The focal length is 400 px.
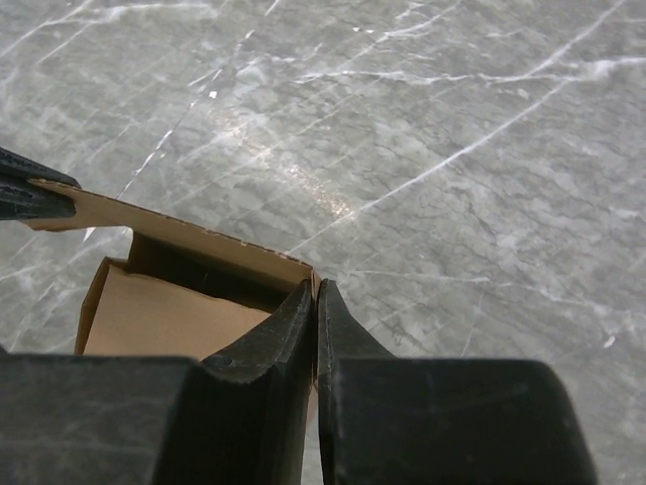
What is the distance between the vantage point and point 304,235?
0.935 feet

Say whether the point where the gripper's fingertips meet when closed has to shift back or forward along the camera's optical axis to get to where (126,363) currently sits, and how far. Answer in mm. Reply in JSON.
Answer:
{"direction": "back", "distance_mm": 115}

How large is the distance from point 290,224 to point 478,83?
0.170 metres

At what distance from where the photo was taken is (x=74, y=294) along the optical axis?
0.992ft

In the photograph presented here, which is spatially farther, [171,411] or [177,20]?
[177,20]

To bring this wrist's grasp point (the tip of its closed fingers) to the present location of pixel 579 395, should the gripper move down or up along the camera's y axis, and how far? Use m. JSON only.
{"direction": "down", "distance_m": 0.079}

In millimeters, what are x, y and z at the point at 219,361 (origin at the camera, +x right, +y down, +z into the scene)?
(-21, 23, 74)

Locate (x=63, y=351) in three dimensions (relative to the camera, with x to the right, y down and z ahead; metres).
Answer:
(-0.202, 0.084, 0.297)

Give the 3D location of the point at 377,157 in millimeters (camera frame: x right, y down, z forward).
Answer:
(34, -60, 286)

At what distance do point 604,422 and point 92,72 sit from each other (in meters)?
0.456

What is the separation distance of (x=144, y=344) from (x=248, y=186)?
146 mm

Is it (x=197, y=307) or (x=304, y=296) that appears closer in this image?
(x=304, y=296)

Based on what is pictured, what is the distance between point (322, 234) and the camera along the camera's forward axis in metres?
0.283

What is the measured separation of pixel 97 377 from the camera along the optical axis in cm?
3.3

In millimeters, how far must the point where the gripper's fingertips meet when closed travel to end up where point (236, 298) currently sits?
62

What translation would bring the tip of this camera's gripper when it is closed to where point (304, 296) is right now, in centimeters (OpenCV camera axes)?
(-0.3, -0.1, -2.7)

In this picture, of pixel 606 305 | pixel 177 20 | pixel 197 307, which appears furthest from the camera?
pixel 177 20

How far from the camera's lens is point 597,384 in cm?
24.8

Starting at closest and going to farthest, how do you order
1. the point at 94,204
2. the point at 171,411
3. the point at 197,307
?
the point at 171,411 < the point at 94,204 < the point at 197,307

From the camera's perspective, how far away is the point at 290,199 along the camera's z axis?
29.0cm

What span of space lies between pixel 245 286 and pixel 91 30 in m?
0.291

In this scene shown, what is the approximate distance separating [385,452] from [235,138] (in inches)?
11.75

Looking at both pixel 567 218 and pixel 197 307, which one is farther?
pixel 567 218

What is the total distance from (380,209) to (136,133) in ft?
0.664

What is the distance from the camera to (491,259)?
0.873 ft

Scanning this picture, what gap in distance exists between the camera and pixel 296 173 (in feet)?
0.959

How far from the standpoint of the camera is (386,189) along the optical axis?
0.925ft
